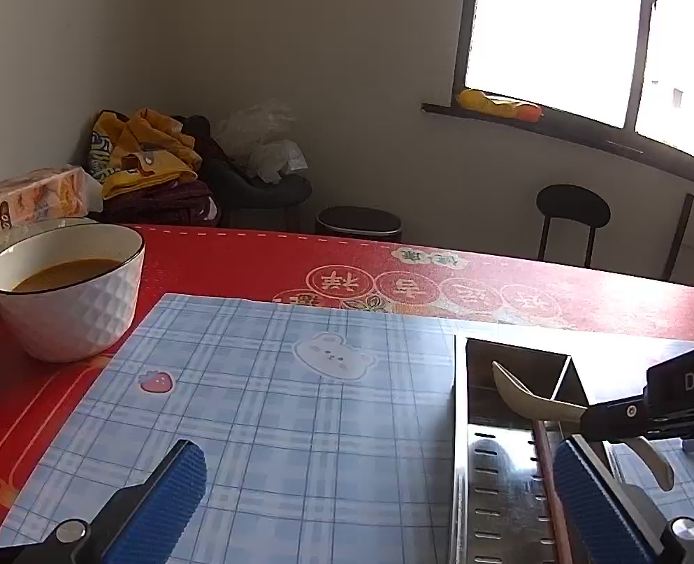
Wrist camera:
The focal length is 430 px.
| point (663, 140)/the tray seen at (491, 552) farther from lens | point (663, 140) |
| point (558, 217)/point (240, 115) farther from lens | point (558, 217) |
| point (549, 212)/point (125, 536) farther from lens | point (549, 212) |
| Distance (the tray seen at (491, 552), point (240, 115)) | 105.6 cm |
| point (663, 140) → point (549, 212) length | 69.5 cm |
